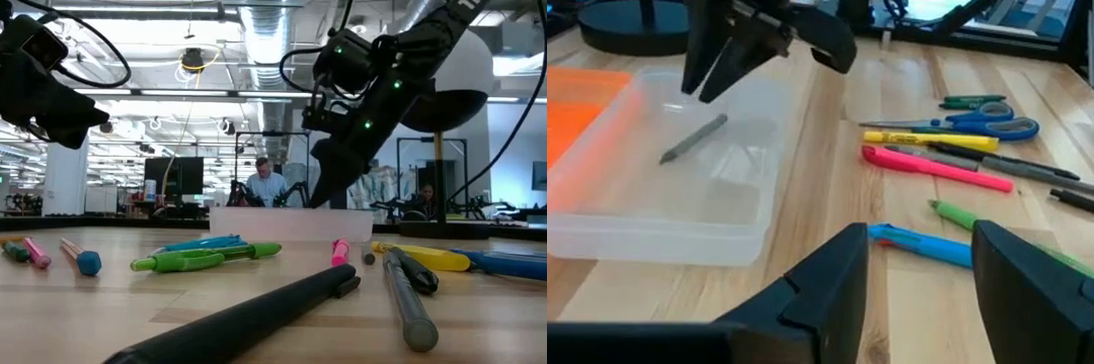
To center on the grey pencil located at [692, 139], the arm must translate left.
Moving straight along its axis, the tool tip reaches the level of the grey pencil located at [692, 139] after 11 in.
